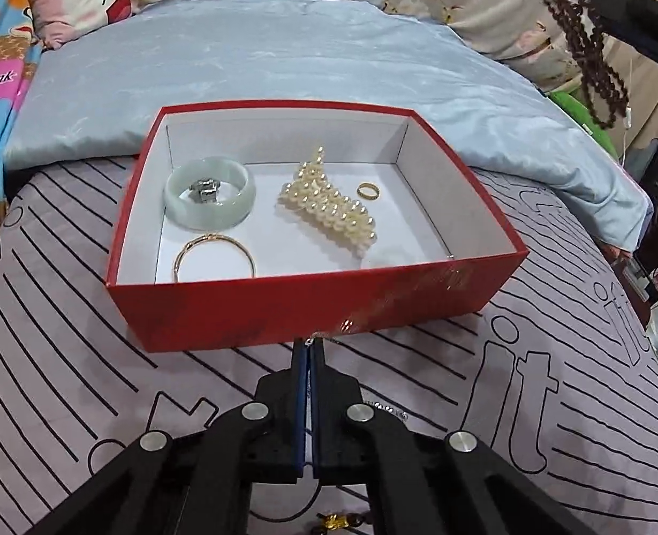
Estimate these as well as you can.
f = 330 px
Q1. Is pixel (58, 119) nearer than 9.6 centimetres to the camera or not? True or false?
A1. false

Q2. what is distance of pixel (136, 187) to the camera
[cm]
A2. 16.2 centimetres, roughly.

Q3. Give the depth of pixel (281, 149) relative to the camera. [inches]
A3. 11.1 inches or so.

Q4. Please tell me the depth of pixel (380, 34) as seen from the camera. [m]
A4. About 0.646 metres.

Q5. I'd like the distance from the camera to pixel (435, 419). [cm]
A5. It's roughly 17.1 centimetres from the lens.

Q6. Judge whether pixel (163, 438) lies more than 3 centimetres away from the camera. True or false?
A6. true

